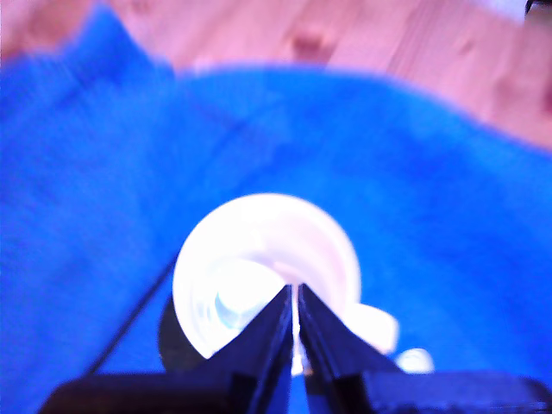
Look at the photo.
Measure how far the pale capsule at x=416, y=360 and the surface at x=535, y=299 are from each other. Report lengths in inches. No need to be exact. Reply in plain English. The straight-line distance between the pale capsule at x=416, y=360 and the surface at x=535, y=299 is 4 in.
Report the depth value at the pale capsule at x=416, y=360. Report lengths in inches. No need to be exact. Reply in plain English. The pale capsule at x=416, y=360 is at a depth of 9 in.
What distance separates the surface at x=297, y=163 from the camera, in inches? No need to be exact. Reply in plain English. Seen from the camera, the surface at x=297, y=163 lies at a depth of 11 in.
Give me the depth of the surface at x=329, y=357. Report lengths in inches. No need to be exact. Reply in plain English. The surface at x=329, y=357 appears at a camera distance of 3 in.
